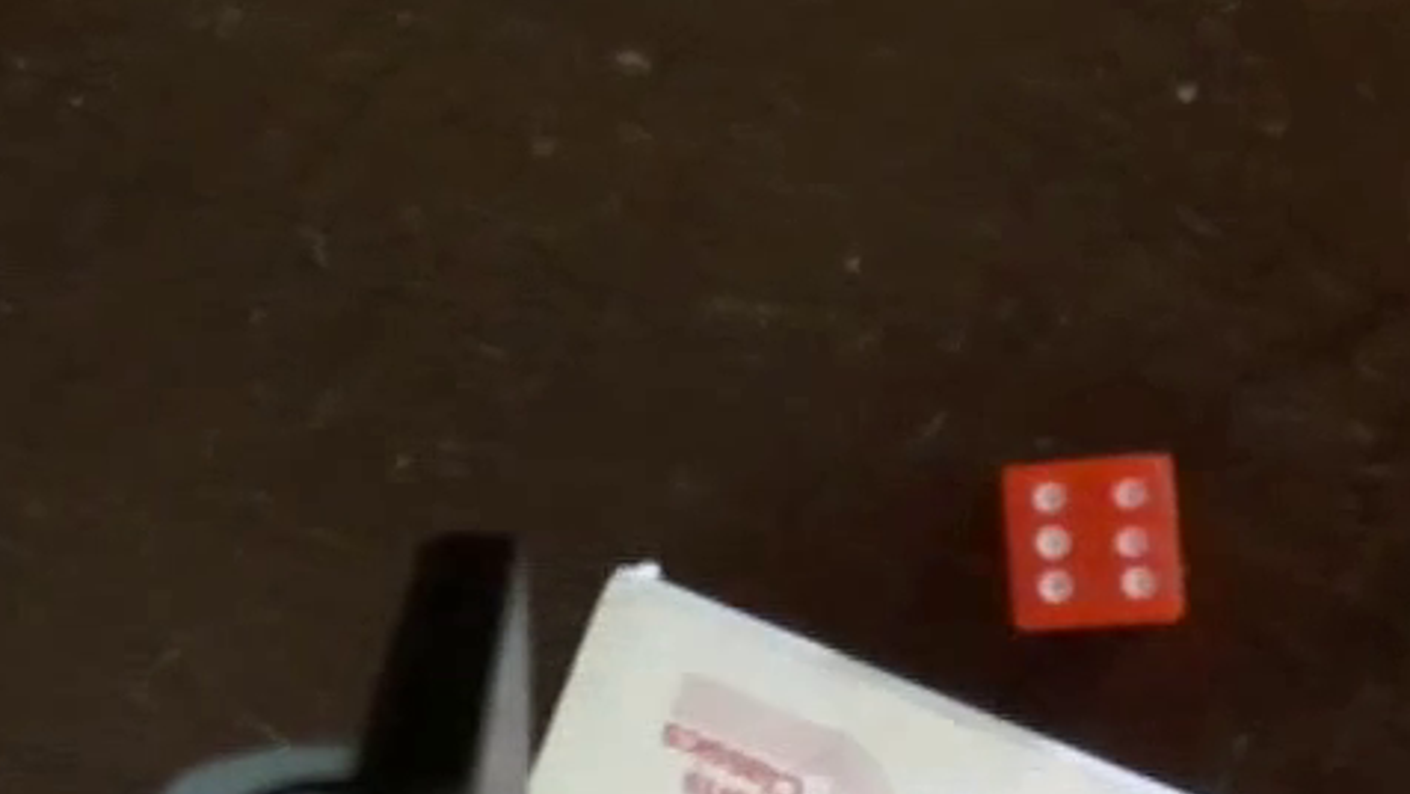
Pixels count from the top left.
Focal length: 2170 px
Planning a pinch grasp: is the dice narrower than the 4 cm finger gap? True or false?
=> True
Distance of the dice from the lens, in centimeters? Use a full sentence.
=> The depth of the dice is 19.3 cm.
